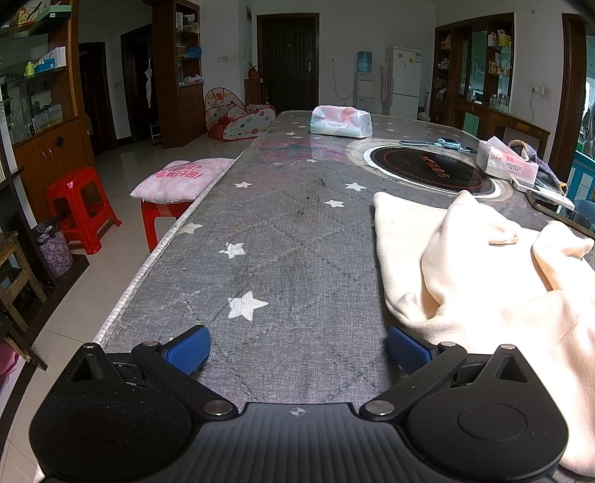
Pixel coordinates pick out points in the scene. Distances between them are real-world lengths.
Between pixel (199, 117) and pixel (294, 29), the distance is 7.3 ft.
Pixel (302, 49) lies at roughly 11.8 ft from the camera.
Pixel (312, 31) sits 11.1 ft from the camera.
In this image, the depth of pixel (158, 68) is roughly 8.2 ft.
